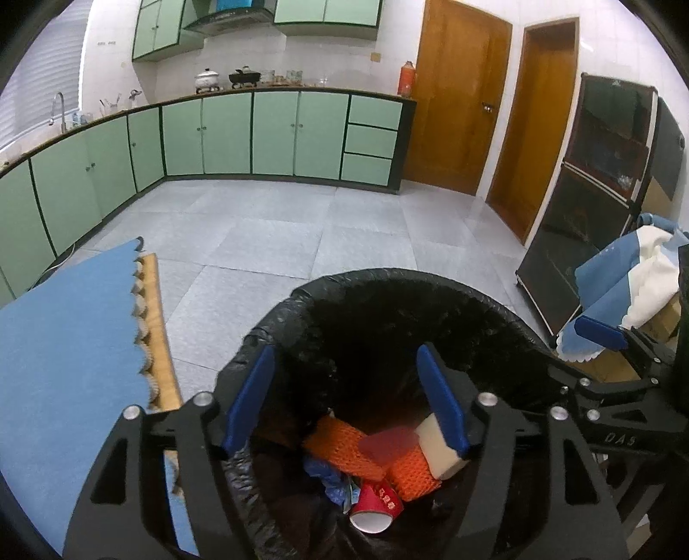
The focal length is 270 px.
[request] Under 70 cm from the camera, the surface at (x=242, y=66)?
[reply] no
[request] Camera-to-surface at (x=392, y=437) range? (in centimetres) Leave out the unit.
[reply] 29.7
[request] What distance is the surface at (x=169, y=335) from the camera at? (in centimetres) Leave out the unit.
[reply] 76.2
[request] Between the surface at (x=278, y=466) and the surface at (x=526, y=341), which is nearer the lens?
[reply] surface at (x=278, y=466)
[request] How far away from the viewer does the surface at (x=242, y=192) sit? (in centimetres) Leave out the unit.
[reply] 174.7
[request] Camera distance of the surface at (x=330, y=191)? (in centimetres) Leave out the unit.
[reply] 189.0
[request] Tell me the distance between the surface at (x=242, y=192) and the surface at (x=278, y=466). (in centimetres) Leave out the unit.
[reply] 191.2
